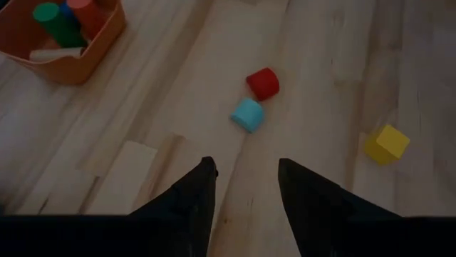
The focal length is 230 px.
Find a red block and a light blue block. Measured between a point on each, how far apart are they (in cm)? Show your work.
Red block: pixel (261, 81), depth ~ 29.4 cm
Light blue block: pixel (247, 116), depth ~ 27.7 cm
Gap across the image ~ 5.0 cm
Depth gap = 29.4 - 27.7 = 1.7 cm
Straight-line distance = sqrt(gap across the image**2 + depth gap**2) = sqrt(5.0**2 + 1.7**2) = 5.3 cm
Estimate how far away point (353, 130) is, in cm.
29.4
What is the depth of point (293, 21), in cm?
36.1
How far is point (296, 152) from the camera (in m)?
0.281
